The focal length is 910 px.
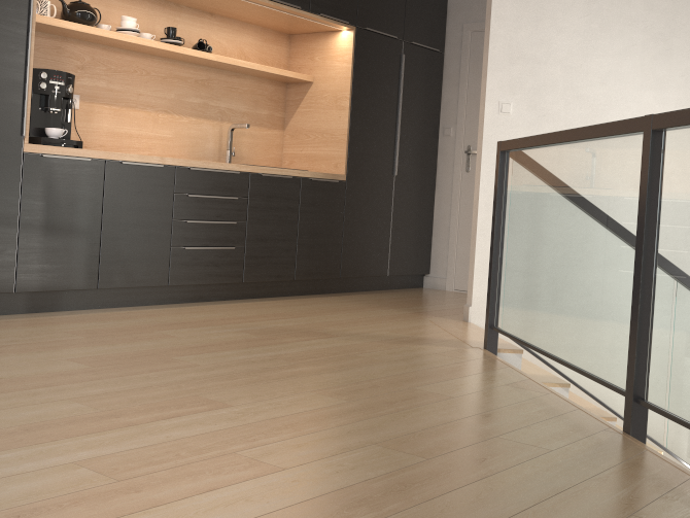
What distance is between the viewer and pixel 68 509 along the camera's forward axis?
1.90 meters

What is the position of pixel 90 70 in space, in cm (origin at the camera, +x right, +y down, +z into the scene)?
(-152, -112, 533)

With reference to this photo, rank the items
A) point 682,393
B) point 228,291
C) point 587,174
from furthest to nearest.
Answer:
1. point 228,291
2. point 587,174
3. point 682,393

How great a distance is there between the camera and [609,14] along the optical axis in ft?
17.8

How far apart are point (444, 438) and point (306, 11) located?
12.9ft

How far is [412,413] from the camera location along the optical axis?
9.84 feet

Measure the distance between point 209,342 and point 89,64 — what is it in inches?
85.5

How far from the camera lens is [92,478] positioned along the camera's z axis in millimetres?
2102

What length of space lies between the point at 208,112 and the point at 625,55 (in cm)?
269

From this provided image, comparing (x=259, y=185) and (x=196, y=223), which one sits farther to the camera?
(x=259, y=185)

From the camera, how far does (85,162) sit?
467 cm

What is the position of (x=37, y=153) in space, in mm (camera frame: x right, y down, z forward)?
(-1532, -522, 4457)

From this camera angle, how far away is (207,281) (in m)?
5.46

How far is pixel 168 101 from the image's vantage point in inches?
230

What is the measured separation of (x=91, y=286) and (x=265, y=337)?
108 cm

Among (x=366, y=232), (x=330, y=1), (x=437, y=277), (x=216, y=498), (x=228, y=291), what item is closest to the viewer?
(x=216, y=498)

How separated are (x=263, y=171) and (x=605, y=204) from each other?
2.92 metres

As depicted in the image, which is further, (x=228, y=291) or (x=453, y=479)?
(x=228, y=291)

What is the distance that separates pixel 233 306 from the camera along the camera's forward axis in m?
5.41

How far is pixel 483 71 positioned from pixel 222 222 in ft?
5.91

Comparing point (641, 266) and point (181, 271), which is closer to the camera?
point (641, 266)

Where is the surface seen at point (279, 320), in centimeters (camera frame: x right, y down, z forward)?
(-35, 33, 494)

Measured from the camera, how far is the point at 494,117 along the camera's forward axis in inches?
211
